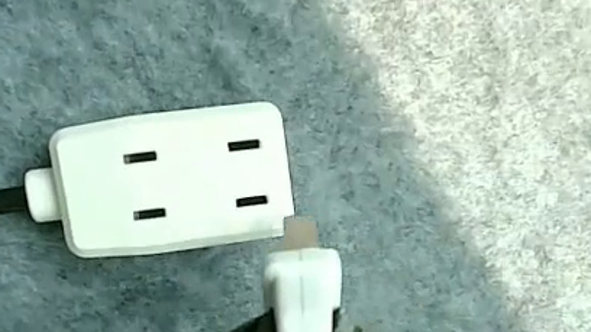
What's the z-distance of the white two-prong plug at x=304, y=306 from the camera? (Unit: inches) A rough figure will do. 5 inches
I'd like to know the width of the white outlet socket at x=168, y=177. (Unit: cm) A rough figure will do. 3 centimeters
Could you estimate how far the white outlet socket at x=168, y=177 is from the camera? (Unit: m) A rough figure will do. 0.14 meters
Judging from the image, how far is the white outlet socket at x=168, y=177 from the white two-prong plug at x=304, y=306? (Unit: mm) 43 millimeters
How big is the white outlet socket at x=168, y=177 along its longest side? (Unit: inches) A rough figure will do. 2 inches
